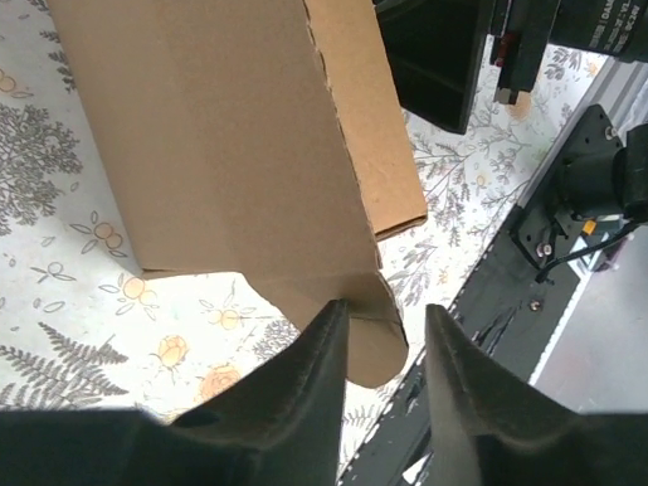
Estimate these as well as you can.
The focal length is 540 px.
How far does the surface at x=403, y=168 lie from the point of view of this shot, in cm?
20
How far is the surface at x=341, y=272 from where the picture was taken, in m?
0.15
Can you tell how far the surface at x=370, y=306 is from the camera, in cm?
15
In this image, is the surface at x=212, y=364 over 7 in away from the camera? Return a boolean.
true
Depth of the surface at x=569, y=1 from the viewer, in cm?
20
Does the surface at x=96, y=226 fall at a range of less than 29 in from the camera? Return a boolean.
true
